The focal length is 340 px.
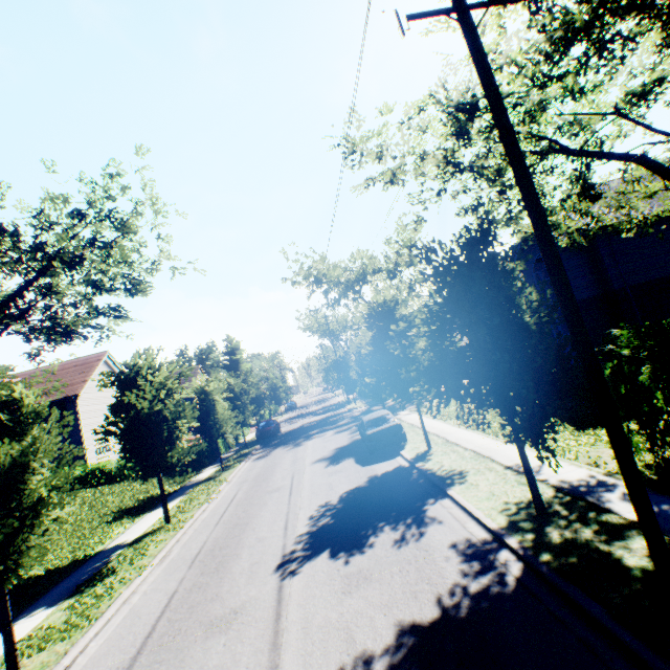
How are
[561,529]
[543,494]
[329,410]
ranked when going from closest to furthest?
1. [561,529]
2. [543,494]
3. [329,410]

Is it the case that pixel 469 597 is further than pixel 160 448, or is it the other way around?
pixel 160 448

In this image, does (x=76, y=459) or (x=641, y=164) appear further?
(x=76, y=459)

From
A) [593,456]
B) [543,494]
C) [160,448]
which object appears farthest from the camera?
[160,448]

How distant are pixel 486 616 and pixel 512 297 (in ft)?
18.2

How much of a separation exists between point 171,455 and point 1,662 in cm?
765

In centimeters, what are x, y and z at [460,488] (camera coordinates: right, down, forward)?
(350, 429, 938)

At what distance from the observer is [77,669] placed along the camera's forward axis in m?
6.33

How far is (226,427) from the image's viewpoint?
21.9m

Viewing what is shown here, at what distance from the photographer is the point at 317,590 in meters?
6.69

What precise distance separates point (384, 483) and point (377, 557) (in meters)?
4.51

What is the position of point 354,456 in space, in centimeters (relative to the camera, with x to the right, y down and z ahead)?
(95, 597, 1641)

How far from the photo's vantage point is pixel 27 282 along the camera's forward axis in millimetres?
15859

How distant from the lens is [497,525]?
7090 mm

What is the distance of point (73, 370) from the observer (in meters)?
32.8

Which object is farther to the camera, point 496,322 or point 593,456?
point 593,456

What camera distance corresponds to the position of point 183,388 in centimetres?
1465

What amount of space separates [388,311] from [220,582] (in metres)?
10.6

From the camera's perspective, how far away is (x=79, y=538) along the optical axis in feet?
46.9

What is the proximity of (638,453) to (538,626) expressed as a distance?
258 inches

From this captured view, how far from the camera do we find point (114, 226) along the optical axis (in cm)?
1792

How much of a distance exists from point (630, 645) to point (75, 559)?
1581 cm

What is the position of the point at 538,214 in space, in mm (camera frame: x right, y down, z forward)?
(3011, -1788, 4953)
